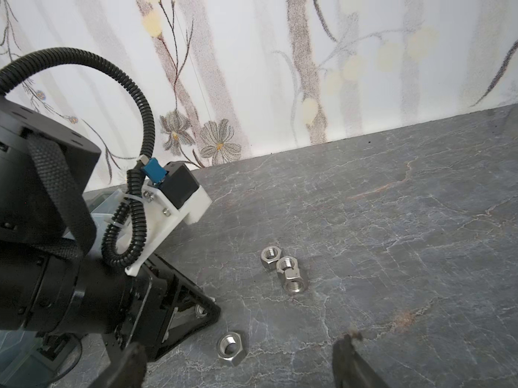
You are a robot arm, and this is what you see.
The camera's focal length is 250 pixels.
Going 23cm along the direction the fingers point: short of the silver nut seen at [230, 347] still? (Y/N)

N

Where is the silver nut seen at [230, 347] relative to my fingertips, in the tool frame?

left by 0.3cm, then down by 12.6cm, then forward by 10.2cm

